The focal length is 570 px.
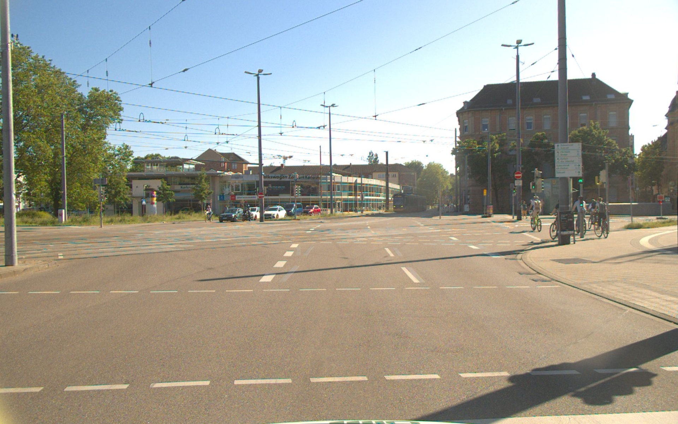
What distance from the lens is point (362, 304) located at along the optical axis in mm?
9272

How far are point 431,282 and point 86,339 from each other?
23.8 feet

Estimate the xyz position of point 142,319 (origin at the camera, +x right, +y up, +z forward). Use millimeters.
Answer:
(-2782, -1458, 7830)

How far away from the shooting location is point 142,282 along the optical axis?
1187 cm

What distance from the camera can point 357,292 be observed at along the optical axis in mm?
10551

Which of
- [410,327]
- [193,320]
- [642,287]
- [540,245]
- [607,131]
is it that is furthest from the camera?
[607,131]

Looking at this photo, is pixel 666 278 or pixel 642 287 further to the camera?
pixel 666 278

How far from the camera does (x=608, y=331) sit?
722 centimetres

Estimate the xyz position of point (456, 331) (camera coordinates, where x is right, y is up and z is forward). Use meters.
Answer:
(1.41, -1.48, 7.24)

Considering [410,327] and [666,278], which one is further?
[666,278]

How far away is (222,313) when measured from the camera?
8345mm

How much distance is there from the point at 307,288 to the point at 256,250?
8557 mm

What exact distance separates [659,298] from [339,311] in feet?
18.2

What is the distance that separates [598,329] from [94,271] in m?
11.4

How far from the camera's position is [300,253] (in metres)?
18.8

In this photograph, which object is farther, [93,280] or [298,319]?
[93,280]

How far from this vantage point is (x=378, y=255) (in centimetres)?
1786

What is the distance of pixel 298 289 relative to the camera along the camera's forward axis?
10.9m

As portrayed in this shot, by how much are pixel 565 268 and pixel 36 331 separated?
1192cm

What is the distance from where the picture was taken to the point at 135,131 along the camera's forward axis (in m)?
30.0

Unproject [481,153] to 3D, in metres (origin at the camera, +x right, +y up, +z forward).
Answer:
(18.67, 7.19, 77.88)

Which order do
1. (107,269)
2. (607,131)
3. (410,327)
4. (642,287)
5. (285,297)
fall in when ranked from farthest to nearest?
(607,131) > (107,269) > (642,287) > (285,297) > (410,327)

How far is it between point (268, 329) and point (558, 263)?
10918mm
